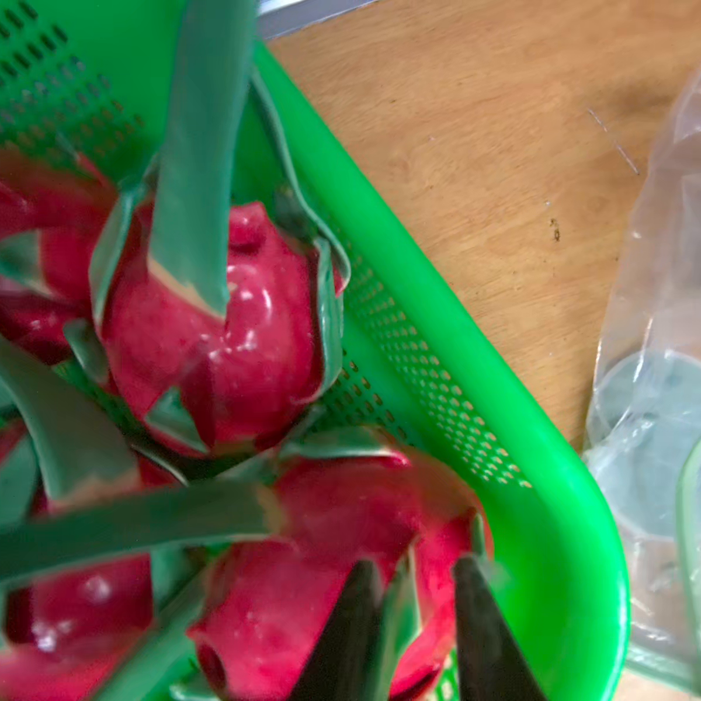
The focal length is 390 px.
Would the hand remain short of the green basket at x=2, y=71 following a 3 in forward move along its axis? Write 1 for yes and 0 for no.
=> 1
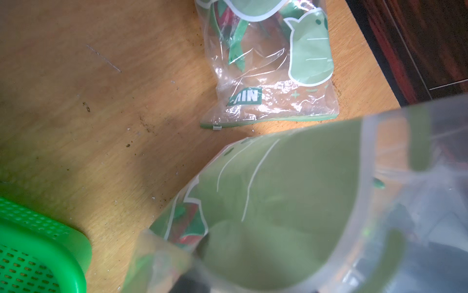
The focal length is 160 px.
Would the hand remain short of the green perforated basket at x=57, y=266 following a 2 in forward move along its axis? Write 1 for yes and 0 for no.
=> 0
